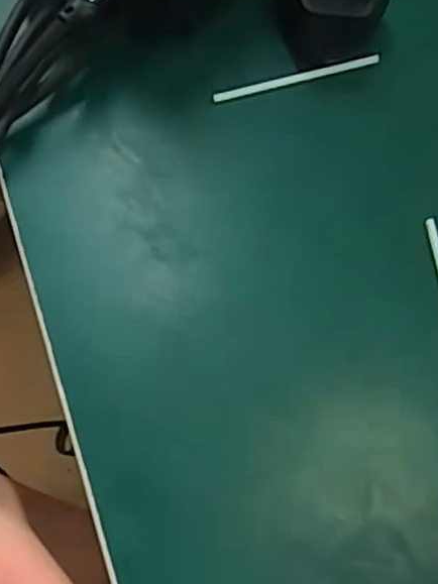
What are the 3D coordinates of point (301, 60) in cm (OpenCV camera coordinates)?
(2.7, -7.7, 24.4)

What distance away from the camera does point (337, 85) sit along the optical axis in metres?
0.257

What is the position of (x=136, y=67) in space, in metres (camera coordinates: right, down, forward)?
(-0.029, -0.076, 0.240)

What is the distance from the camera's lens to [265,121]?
25.8 centimetres

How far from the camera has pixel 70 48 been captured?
0.738 feet

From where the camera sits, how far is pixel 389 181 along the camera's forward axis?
11.79 inches

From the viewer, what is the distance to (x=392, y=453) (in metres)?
0.376

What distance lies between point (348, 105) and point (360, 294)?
10.3 cm

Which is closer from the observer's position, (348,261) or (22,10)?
(22,10)

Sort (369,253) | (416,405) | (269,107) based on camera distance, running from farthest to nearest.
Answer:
(416,405) > (369,253) > (269,107)

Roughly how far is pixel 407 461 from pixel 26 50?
0.936ft

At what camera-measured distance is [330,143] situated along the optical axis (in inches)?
10.97

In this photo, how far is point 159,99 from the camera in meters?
0.241

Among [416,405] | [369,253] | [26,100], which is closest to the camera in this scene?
[26,100]

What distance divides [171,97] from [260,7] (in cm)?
5.2

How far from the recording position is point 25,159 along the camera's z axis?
0.779 ft

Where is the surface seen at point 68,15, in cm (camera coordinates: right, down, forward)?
(-4.8, -8.6, 21.9)

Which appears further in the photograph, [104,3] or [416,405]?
[416,405]

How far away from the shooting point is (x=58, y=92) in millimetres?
231

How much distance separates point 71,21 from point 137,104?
3.4 cm

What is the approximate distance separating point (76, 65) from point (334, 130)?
0.103m

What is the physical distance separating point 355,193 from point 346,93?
0.166ft

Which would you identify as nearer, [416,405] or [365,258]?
[365,258]
